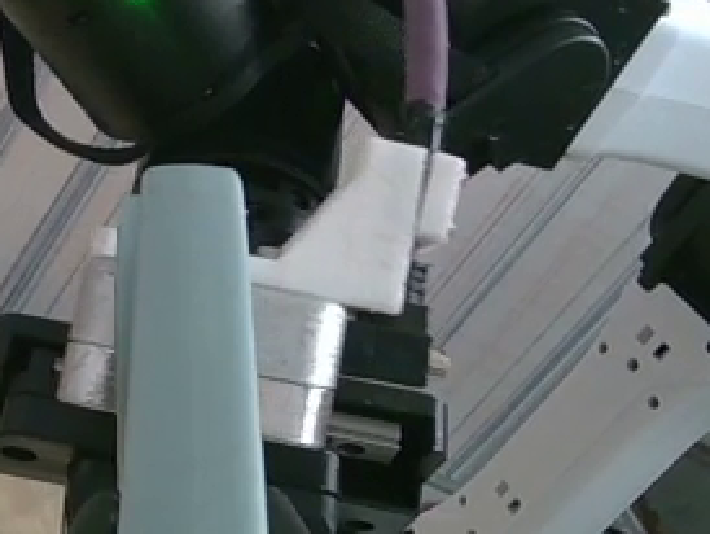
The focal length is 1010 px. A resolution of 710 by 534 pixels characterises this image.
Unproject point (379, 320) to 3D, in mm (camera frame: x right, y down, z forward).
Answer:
(3, 9, 173)

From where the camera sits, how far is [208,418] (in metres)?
0.082

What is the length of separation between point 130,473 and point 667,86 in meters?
0.266

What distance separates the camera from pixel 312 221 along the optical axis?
0.169m

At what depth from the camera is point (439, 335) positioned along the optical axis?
86.3 cm

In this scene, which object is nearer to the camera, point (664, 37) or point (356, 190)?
point (356, 190)

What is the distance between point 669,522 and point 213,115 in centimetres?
333.6

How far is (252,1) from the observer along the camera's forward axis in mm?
236

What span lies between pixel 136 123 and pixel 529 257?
631 millimetres

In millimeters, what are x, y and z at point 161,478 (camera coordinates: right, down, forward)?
(-15, 16, 77)

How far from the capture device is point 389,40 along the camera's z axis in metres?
0.237

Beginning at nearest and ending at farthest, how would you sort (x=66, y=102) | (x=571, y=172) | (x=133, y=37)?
(x=133, y=37) < (x=66, y=102) < (x=571, y=172)

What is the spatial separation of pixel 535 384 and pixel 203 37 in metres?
0.730

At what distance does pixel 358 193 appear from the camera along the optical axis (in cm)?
17.1

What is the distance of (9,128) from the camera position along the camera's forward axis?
685mm

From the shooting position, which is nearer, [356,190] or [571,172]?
[356,190]

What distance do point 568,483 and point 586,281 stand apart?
361 mm

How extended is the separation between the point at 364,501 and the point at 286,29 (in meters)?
0.112

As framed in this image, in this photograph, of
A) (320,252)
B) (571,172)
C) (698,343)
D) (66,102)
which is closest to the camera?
(320,252)

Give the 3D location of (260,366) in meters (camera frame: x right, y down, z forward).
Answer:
(-0.015, 0.015, 0.156)

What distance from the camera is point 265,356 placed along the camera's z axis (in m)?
0.157

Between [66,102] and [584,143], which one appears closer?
[584,143]

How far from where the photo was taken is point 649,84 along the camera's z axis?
305 millimetres
